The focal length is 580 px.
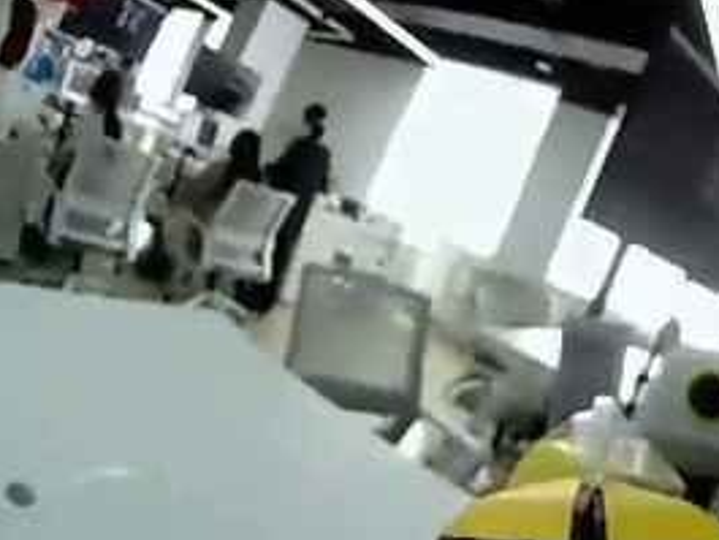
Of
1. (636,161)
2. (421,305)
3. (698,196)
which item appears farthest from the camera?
(421,305)

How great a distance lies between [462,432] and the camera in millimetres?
1597

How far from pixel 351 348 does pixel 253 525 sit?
969 millimetres

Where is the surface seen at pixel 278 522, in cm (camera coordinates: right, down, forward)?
(-13.1, 32.2, 70.6)

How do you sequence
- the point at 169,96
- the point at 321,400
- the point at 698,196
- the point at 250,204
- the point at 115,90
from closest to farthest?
the point at 698,196, the point at 321,400, the point at 115,90, the point at 250,204, the point at 169,96

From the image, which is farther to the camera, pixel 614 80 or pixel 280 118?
pixel 280 118

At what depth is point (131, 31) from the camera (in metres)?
3.00

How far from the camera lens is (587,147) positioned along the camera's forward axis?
470.4cm

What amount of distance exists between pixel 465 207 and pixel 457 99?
113.7 cm

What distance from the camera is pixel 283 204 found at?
329.2 cm

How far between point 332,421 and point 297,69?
20.750 ft

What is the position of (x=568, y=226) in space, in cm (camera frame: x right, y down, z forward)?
(179.1, -36.8, 470.0)

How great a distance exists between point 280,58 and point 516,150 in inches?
118.04

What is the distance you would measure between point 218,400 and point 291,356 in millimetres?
574

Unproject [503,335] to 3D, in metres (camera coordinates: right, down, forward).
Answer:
(0.623, 0.289, 2.465)

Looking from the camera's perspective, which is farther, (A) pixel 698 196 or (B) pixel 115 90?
(B) pixel 115 90

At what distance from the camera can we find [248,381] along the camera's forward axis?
3.630ft

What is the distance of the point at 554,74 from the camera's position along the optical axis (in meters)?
4.81

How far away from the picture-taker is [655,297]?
3.88 m

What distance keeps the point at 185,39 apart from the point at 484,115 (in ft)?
13.20

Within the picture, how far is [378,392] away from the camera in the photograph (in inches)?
65.27

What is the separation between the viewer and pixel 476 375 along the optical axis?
98.38 inches

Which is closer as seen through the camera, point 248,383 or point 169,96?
point 248,383
